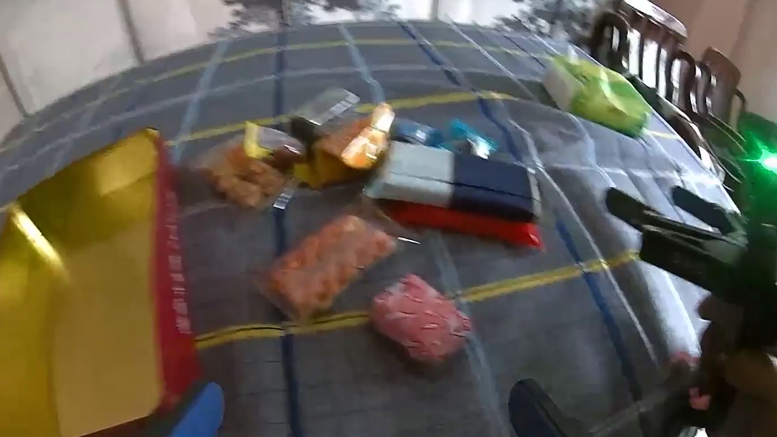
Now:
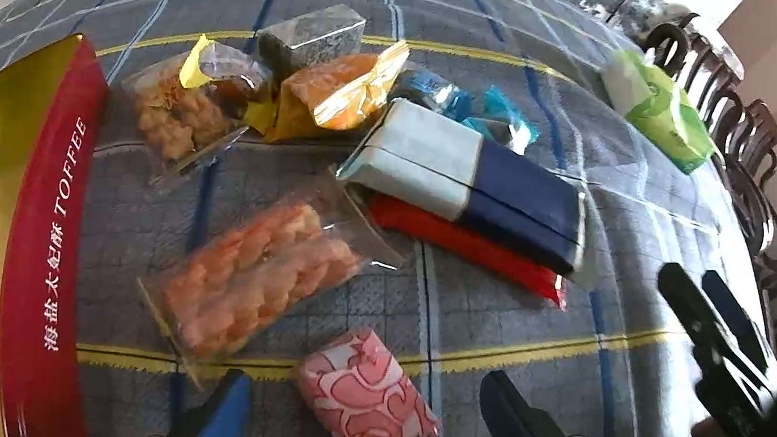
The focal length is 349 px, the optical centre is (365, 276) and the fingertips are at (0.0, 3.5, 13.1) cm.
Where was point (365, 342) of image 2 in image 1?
[408, 278]
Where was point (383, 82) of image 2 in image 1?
[380, 134]
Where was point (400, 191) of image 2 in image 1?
[409, 195]
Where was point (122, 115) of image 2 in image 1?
[196, 186]
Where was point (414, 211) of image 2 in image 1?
[420, 207]
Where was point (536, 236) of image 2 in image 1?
[503, 200]
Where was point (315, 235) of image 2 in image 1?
[362, 230]
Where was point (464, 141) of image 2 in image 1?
[441, 157]
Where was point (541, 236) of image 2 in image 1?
[507, 200]
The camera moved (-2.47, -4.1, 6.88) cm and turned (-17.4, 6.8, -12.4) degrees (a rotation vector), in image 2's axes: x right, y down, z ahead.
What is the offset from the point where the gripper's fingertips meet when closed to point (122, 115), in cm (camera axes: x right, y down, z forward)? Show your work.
Match in image 1: (196, 186)
Lens distortion: too large to triangulate
Depth ≈ 15.4 cm
Right of the camera ≈ -14.5 cm
Down from the camera ≈ -9.6 cm
From the fingertips = (right, down, depth) − fingertips = (-14.5, -9.6, 15.4) − (0.0, 3.5, 13.1) = (-14.5, -13.1, 2.3) cm
Between the fingers? no
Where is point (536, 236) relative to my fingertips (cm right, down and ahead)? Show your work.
Match in image 1: (503, 200)
Lens distortion: too large to triangulate
Depth ≈ 14.3 cm
Right of the camera ≈ 7.7 cm
Down from the camera ≈ -1.8 cm
From the fingertips = (right, down, depth) − fingertips = (7.7, -1.8, 14.3) − (0.0, 3.5, 13.1) = (7.7, -5.3, 1.2) cm
Between the fingers? no
